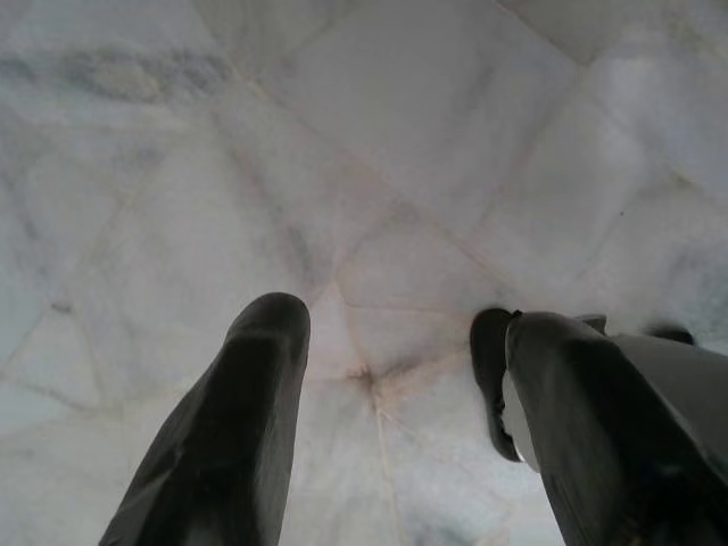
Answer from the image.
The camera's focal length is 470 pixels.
Q1. Is the floor near 375,149 at less than 500 millimetres from the camera?
A1. no

Q2. What's the depth to the point at 502,253?
A2. 646 millimetres

Q3. Compute the norm of the vector from the point at 502,253 to the floor near 375,149.
A3. 231 millimetres

Q4. Depth reading at the point at 465,58?
A4. 660 millimetres

Q5. In this photo, does the point at 79,89 lie less than 300 millimetres from the point the shot was taken from?
A5. no

Q6. Now find how far the point at 79,89 is from the point at 393,476.
A6. 747 millimetres

Q7. What's the depth to the point at 393,476?
A7. 651 millimetres

Q8. What's the distance from my viewpoint to the point at 375,255?
A8. 660 millimetres

